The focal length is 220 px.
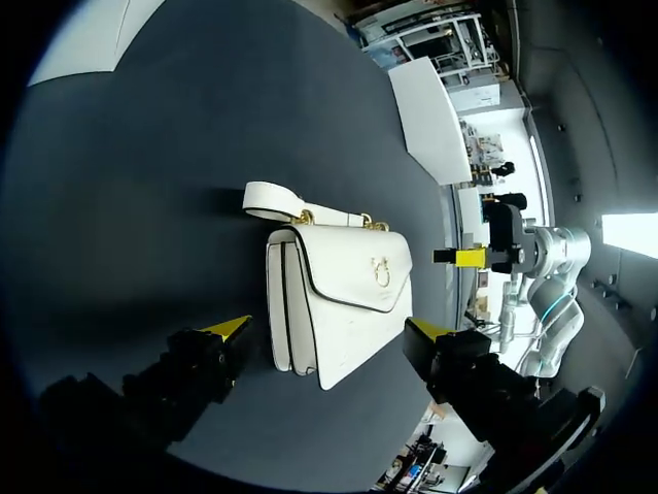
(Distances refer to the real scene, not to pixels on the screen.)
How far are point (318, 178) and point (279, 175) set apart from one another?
58mm

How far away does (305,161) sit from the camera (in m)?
0.23

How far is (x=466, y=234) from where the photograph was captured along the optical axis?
1.40m

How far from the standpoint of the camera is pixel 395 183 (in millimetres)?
423

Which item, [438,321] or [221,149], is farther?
[438,321]

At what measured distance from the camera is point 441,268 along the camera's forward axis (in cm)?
68.9

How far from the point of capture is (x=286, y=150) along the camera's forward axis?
214 millimetres

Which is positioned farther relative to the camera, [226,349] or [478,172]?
[478,172]

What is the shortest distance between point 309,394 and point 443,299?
0.67m

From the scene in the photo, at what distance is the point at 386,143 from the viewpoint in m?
0.41

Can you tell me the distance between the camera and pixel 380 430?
34.8cm

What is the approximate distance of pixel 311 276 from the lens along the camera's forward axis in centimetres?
16.0

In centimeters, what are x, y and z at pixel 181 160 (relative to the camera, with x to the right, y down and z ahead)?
(-11.5, -6.7, 13.2)

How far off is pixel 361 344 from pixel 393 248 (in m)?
0.13

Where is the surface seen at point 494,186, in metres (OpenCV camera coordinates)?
(4.030, -1.470, 4.023)

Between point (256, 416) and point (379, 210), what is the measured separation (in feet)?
1.11

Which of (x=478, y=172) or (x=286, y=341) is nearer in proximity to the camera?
(x=286, y=341)
